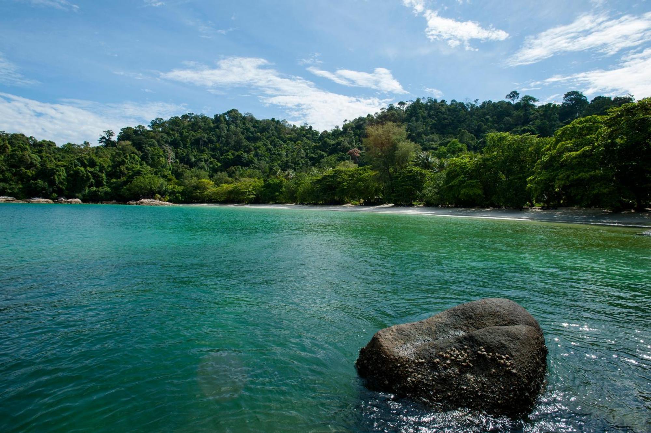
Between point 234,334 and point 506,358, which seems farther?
point 234,334

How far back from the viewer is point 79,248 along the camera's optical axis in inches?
683

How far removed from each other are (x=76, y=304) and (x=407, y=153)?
202 ft

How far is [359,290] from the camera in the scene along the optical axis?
33.7ft

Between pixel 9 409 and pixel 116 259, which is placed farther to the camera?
pixel 116 259

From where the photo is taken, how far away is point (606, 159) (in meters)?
30.3

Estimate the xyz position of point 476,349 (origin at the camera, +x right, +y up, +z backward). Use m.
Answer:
(2.28, -2.02, -4.74)

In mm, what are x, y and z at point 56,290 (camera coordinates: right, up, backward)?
(-8503, -2346, -9891)

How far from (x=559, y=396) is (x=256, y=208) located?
7225 centimetres

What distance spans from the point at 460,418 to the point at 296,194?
74.9 m

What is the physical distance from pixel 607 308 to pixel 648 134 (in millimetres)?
29711

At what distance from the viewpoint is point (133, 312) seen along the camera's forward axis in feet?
26.7

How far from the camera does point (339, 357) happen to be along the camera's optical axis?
6008mm

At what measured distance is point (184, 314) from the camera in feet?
26.4

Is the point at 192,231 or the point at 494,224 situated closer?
the point at 192,231

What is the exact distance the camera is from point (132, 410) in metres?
4.54

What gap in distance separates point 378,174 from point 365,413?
61.9 metres

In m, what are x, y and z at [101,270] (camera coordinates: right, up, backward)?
(-8.97, -2.18, -12.54)

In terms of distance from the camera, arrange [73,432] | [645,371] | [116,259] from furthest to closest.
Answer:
1. [116,259]
2. [645,371]
3. [73,432]

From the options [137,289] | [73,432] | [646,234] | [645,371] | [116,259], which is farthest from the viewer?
[646,234]

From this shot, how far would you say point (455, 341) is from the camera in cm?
492

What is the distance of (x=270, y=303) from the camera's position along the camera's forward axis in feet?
29.5

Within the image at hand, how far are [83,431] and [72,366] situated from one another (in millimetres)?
2014
